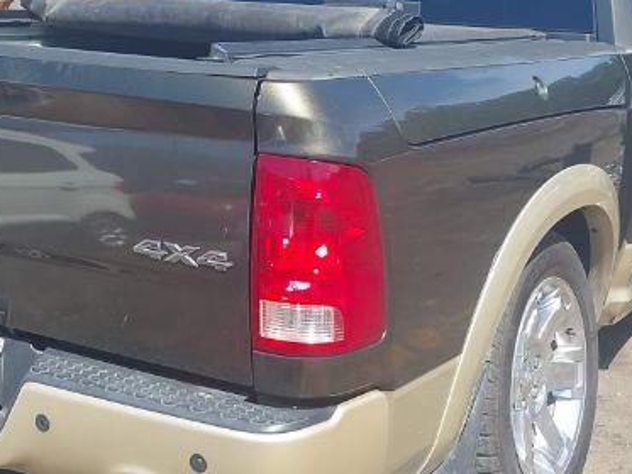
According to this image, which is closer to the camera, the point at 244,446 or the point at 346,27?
the point at 244,446

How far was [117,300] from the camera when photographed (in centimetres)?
272

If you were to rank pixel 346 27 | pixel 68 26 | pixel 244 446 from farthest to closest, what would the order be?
pixel 68 26
pixel 346 27
pixel 244 446

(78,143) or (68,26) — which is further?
(68,26)

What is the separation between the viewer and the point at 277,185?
8.08 feet

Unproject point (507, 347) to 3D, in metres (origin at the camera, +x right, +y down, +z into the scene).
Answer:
(0.54, 0.31, 3.28)

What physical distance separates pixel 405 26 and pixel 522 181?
54cm

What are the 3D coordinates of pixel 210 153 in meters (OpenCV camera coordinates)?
(-0.23, -0.18, 2.51)

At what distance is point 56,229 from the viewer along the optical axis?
2766 millimetres

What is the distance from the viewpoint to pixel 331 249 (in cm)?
251

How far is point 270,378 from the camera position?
8.43ft

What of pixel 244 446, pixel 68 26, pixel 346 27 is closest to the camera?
pixel 244 446

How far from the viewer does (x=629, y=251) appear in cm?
426

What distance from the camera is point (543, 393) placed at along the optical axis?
375 centimetres

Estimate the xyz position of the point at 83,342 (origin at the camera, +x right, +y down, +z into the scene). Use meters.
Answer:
(-0.56, 0.26, 2.83)

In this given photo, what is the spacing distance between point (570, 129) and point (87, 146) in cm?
154

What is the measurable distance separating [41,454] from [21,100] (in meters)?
0.85

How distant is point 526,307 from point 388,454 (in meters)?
0.86

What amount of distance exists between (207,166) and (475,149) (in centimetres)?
78

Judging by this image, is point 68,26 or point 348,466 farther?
point 68,26

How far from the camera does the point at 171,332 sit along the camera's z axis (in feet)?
8.72

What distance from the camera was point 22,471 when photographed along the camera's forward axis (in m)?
2.89

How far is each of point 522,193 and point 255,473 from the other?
1168 millimetres
